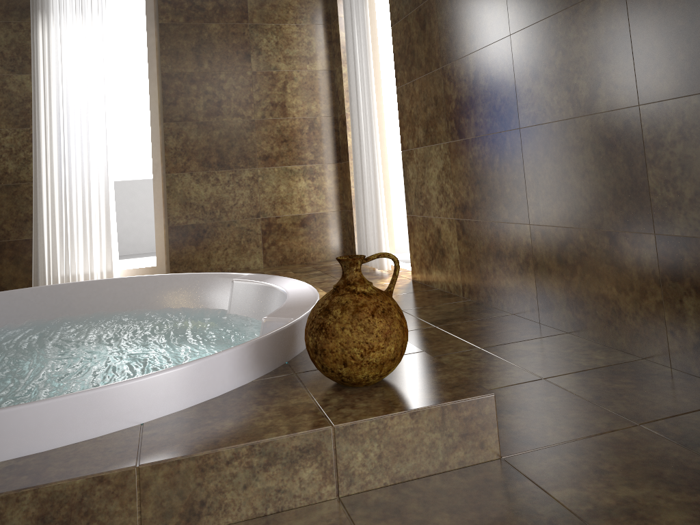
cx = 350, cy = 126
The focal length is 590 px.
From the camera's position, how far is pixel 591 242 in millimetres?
1862

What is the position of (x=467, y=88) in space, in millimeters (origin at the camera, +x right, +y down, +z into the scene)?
(512, -166, 2579)

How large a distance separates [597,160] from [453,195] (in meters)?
0.99

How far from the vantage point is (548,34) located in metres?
2.02

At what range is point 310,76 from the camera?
4.47m

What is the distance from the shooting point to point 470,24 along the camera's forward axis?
253 centimetres

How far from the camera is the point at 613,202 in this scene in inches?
69.5

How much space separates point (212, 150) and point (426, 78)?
6.15 ft

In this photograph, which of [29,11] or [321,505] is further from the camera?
[29,11]

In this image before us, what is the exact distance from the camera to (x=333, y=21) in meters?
4.51

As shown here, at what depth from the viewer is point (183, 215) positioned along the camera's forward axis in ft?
13.4

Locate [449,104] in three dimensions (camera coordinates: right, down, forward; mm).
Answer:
(462, -104, 2744)

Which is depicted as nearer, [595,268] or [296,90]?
[595,268]

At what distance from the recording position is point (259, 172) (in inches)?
168

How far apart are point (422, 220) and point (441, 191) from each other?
292 millimetres

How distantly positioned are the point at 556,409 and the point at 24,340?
1.81 m

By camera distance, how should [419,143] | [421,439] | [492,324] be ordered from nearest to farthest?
1. [421,439]
2. [492,324]
3. [419,143]

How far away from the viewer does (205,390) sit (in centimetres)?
125

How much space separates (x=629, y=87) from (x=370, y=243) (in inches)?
92.2

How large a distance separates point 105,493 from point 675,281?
1405 mm

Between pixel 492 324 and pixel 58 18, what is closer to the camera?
pixel 492 324

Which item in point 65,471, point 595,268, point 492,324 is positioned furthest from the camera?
point 492,324

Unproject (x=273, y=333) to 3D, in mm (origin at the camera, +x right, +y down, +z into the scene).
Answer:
(-188, 506, 1442)
